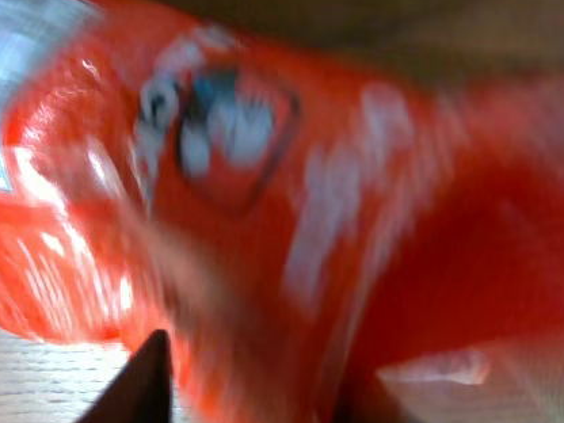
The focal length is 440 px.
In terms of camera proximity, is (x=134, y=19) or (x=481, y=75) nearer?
(x=134, y=19)

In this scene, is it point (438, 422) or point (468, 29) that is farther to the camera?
point (438, 422)

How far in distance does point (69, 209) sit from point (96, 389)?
80mm

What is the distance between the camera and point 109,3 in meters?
0.108

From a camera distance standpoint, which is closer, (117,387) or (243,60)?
(117,387)

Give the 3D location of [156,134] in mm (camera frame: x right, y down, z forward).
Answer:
(-34, -21, 115)

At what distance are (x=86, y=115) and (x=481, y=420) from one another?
0.189 metres

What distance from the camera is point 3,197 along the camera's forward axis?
0.387 feet

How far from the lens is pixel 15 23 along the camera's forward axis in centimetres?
10.8

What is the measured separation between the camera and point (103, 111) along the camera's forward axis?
0.373ft

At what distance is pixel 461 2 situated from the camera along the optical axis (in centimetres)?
12.4

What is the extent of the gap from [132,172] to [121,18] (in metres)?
0.041

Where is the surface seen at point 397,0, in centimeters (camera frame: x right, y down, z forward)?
(3.1, -5.7, 12.1)

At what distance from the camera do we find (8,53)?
11.0cm

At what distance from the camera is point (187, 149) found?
0.116 m

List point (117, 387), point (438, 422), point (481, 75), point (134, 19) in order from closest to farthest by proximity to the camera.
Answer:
point (117, 387) → point (134, 19) → point (481, 75) → point (438, 422)

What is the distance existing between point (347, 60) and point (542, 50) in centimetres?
5.6

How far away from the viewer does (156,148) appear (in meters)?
0.115

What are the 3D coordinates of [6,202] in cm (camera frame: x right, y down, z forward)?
(-8.0, -0.2, 11.8)

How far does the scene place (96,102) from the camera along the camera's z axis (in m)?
0.113

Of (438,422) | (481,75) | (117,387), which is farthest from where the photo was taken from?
(438,422)
